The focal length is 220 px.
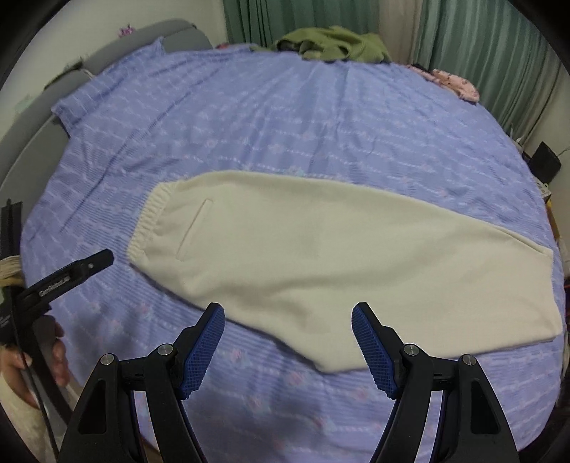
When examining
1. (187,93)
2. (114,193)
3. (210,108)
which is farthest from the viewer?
(187,93)

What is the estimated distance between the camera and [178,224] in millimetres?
293

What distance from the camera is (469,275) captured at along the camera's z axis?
259 millimetres

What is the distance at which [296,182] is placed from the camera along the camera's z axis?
1.047 feet

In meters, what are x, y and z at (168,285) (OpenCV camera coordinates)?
(-0.165, 0.056, 0.268)

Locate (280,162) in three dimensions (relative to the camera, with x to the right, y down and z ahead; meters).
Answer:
(-0.013, -0.147, 0.375)

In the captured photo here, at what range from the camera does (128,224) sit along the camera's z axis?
0.345m

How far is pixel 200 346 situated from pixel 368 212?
29.2 centimetres

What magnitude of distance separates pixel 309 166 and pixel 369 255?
188 millimetres

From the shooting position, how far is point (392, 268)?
0.267 meters

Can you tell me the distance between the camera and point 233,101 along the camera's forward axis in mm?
497

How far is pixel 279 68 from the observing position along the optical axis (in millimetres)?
646

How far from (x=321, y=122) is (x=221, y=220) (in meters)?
0.313

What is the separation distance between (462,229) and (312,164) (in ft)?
0.975

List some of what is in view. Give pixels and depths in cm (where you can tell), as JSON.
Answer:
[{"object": "gathered elastic waistband", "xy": [150, 221], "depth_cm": 29.6}, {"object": "grey headboard", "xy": [150, 36]}]

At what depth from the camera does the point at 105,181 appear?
0.422m

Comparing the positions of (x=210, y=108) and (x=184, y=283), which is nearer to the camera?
(x=184, y=283)

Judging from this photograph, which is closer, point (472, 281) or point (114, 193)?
point (472, 281)
